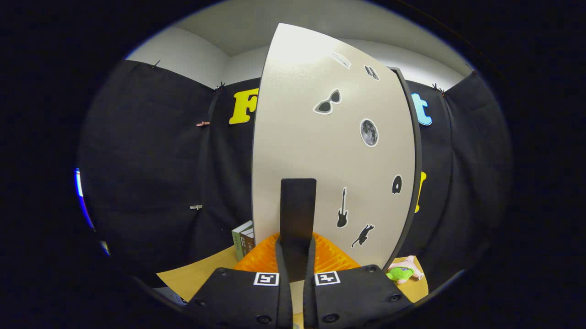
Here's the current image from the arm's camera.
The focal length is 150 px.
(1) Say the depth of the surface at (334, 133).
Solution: Roughly 0.160 m from the viewpoint.
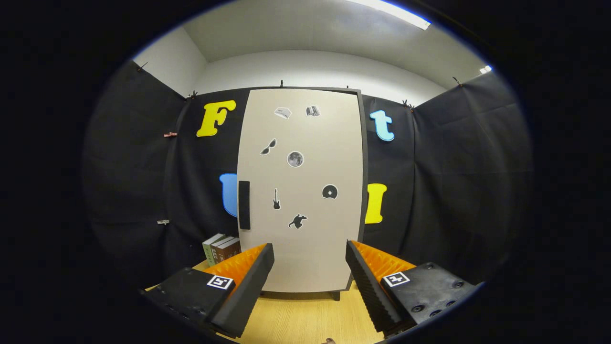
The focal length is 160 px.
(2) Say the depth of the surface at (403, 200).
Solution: Roughly 0.993 m from the viewpoint.
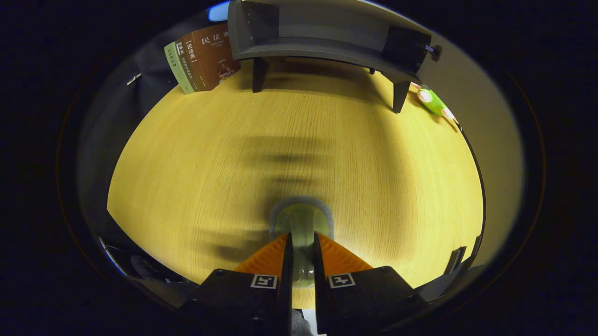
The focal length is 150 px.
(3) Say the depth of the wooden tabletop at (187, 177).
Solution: Roughly 0.181 m from the viewpoint.
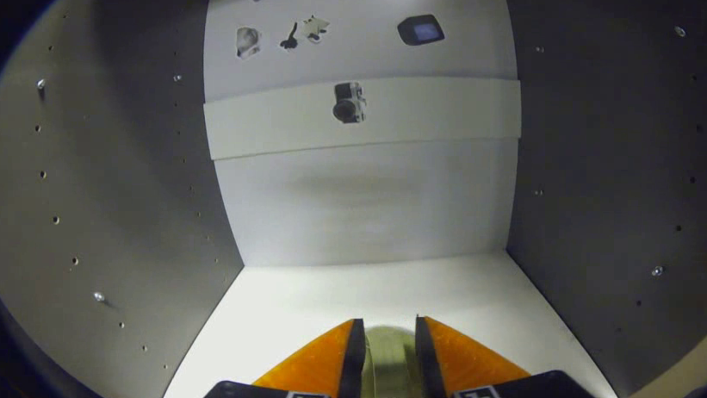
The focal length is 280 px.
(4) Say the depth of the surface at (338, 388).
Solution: Roughly 0.080 m from the viewpoint.
